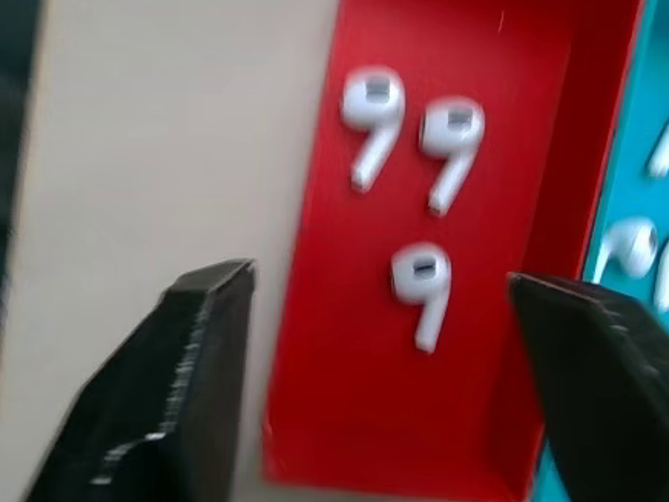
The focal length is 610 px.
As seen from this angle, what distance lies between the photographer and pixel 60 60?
0.163m

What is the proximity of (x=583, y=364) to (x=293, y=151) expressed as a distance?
11.4 cm

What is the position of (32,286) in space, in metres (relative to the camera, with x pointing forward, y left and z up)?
(0.169, 0.084, -0.010)

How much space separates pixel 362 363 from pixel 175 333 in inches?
4.47

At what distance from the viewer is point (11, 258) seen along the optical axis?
0.169 metres

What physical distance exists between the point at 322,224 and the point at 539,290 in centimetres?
9.0

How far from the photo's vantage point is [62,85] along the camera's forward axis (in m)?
0.164

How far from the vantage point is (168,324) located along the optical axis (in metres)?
0.074

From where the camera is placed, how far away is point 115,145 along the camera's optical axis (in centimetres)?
16.7

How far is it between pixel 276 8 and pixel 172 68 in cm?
3.3

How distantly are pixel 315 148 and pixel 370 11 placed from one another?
4.1 cm

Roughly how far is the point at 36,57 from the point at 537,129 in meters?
0.143

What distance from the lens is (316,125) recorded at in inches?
6.78

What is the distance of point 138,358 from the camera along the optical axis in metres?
0.069

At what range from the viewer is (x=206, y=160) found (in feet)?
0.558

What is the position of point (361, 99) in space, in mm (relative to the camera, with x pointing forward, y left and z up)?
(165, -7, 41)

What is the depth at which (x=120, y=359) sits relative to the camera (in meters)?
0.069

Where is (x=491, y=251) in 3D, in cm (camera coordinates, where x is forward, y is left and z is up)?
(18.1, -4.7, 0.0)
